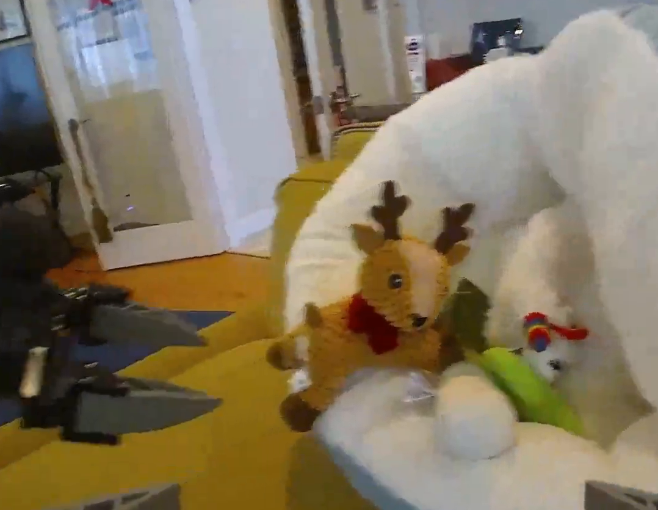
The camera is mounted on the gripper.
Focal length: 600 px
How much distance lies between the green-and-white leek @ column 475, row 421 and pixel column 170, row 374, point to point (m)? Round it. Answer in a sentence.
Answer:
It's about 0.7 m.
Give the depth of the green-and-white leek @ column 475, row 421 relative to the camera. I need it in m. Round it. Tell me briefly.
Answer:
Estimated at 0.4 m.
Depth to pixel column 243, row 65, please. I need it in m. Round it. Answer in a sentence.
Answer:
I'd estimate 3.7 m.
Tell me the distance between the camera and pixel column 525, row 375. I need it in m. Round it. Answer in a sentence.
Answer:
It's roughly 0.4 m from the lens.
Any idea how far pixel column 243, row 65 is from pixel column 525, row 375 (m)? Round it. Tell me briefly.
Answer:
About 3.5 m apart.
